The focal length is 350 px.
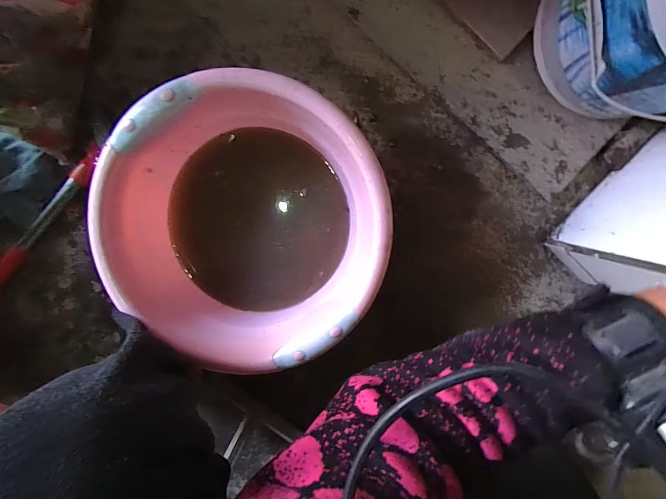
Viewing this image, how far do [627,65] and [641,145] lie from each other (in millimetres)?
205

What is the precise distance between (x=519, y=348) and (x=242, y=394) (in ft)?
1.539

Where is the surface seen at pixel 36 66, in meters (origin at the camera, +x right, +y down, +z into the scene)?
(-0.379, -0.234, 0.442)

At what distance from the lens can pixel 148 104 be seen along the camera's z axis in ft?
1.185

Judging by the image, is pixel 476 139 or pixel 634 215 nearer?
pixel 634 215

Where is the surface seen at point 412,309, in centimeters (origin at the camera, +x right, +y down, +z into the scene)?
(13.4, 10.1, 58.4)

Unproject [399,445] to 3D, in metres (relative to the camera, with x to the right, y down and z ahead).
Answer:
(0.037, 0.109, 0.194)

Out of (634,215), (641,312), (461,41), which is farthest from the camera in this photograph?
(461,41)

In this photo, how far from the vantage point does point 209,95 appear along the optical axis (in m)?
0.381

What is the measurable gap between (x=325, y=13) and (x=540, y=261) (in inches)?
19.36

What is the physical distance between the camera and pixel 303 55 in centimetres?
50.6

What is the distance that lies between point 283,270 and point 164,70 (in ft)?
1.117

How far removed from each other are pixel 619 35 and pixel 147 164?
53.2 cm

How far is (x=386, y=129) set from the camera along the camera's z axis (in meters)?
0.520

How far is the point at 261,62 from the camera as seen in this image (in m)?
0.503

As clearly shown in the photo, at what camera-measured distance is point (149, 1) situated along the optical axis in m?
0.497

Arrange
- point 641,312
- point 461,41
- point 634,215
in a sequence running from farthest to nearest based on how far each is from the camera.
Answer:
1. point 461,41
2. point 634,215
3. point 641,312

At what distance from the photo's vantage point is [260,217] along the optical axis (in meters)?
0.507

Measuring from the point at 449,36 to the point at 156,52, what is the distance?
41.8cm

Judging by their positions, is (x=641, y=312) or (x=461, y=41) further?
(x=461, y=41)

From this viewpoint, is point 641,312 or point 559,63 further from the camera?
point 559,63

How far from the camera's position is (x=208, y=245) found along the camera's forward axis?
0.519 m

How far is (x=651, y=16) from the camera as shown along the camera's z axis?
0.305 metres
